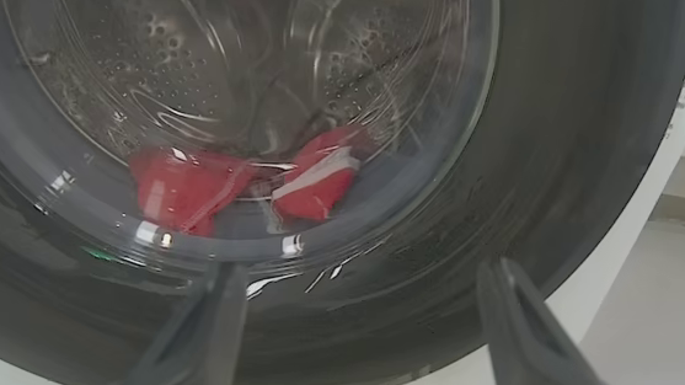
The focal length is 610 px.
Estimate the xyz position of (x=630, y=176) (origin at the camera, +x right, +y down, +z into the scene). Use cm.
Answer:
(16.2, -0.8, 33.1)

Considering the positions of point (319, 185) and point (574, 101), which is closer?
point (574, 101)

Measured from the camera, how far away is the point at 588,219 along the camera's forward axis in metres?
0.34

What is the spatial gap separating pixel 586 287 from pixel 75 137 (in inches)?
14.57

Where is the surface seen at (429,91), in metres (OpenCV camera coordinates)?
(0.054, -0.061, 0.367)

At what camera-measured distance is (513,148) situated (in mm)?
337

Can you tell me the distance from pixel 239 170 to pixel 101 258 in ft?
0.37

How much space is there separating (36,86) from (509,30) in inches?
11.56

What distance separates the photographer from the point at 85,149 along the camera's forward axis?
40.5cm

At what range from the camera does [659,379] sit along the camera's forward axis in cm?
87.3

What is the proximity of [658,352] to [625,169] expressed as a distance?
2.420 feet

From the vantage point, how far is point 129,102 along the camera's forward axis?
40.6 cm

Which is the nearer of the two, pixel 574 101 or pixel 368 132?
pixel 574 101

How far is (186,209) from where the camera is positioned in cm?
41.7

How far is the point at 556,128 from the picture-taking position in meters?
0.33

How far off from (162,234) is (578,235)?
10.49 inches

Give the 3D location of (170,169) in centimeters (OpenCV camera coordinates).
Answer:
(-12.1, -1.6, 42.6)

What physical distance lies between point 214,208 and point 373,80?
0.469 feet

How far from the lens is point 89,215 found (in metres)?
0.39

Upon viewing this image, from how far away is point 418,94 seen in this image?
375 mm
